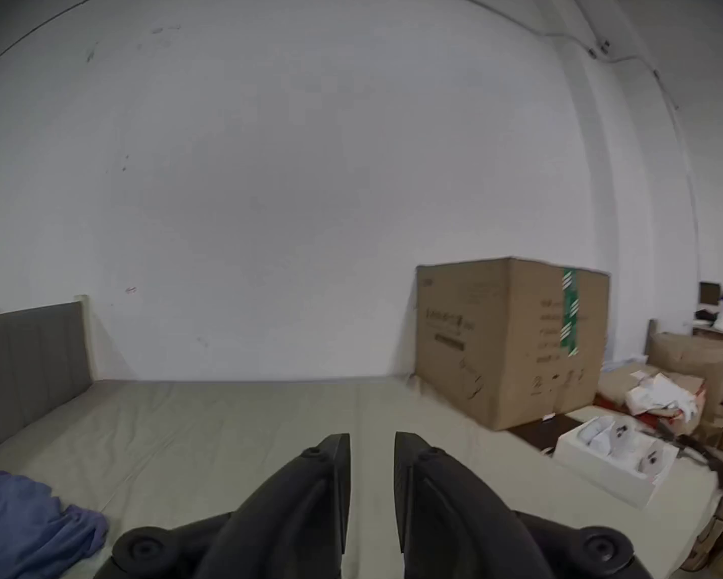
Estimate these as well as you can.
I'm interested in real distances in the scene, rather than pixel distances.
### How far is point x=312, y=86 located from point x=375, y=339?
1.21 meters.

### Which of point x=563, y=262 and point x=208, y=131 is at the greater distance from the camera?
Point x=563, y=262.

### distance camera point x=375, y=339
1.22 meters.

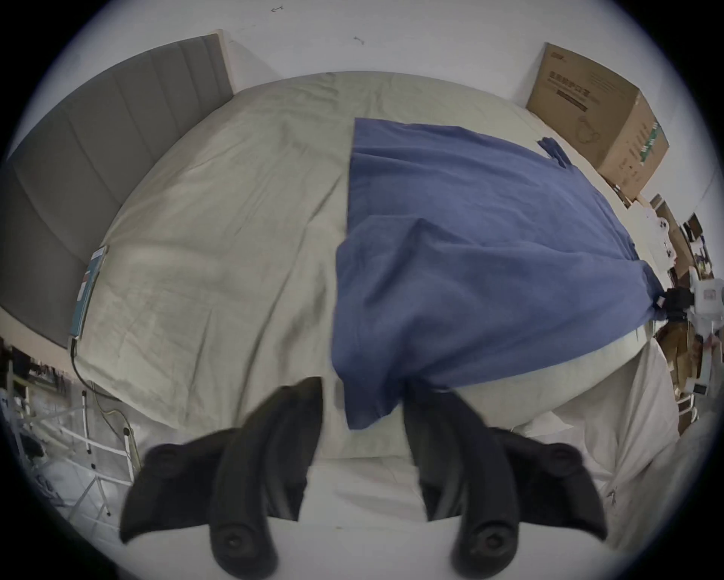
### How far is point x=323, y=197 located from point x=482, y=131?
0.38 meters.

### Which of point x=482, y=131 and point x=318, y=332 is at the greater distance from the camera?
Point x=482, y=131.

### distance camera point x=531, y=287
0.15 meters.

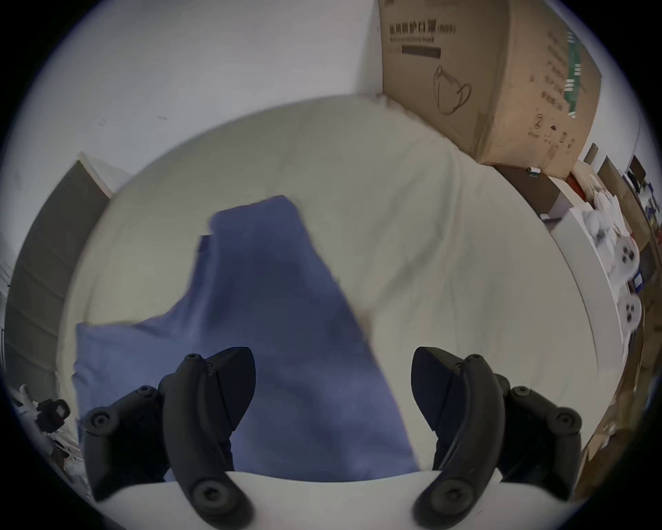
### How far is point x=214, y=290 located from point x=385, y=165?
0.29 meters.

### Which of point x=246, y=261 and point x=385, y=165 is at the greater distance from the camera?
Point x=385, y=165.

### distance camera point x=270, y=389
0.14 meters.

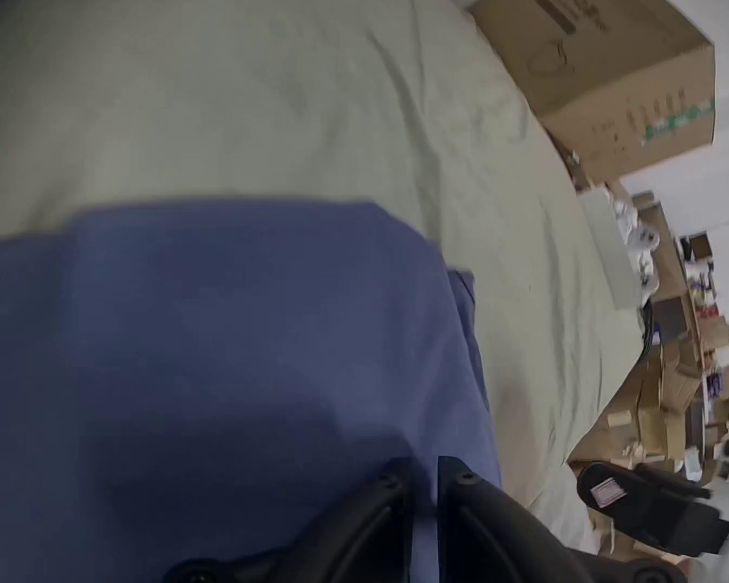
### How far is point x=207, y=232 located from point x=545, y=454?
0.29 meters.

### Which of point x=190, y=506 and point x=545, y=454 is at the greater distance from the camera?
Point x=545, y=454.

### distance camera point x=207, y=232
0.12 meters.

